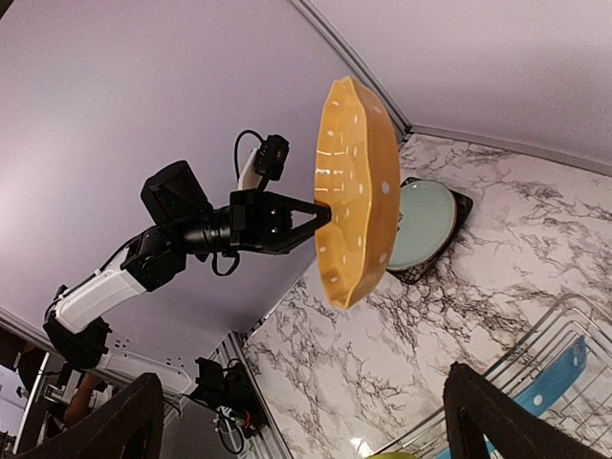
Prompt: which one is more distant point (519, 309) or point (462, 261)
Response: point (462, 261)

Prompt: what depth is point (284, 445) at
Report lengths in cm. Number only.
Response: 52.5

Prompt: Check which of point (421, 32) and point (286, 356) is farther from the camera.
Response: point (286, 356)

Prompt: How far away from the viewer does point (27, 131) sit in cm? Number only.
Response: 50.1

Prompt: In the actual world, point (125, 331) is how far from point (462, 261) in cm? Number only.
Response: 77.5

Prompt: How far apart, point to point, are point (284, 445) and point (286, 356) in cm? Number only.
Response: 19.5

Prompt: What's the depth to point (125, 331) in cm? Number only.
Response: 73.1

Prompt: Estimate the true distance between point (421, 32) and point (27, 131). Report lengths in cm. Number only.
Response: 79.8

